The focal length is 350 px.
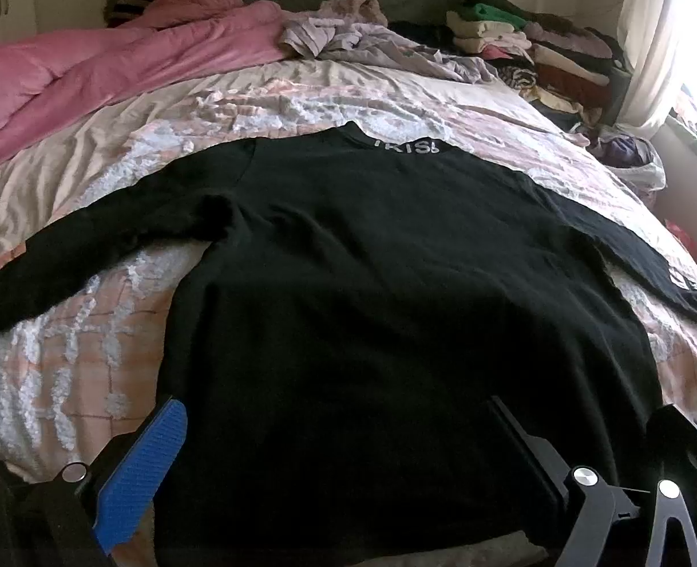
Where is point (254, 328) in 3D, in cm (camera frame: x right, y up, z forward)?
(-5.6, -2.7, 20.4)

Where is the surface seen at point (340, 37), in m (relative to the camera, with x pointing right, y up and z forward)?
(-0.012, 0.783, 0.923)

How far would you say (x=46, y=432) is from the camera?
149mm

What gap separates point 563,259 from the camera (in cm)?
31.1

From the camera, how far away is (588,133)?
1342 millimetres

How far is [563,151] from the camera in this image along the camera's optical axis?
0.626m

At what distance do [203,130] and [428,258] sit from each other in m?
0.382

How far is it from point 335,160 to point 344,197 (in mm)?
72

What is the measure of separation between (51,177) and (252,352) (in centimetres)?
43.9

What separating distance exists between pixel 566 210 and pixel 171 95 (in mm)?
768

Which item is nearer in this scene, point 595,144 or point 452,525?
point 452,525

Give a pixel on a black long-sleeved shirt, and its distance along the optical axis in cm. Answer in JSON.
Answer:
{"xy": [385, 312], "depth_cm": 22.3}

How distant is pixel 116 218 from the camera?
27.4cm

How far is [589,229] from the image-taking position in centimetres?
36.5

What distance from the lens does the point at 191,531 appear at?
0.133 meters

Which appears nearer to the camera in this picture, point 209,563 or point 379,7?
point 209,563

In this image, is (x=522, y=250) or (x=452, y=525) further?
(x=522, y=250)

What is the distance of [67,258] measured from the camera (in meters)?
0.230
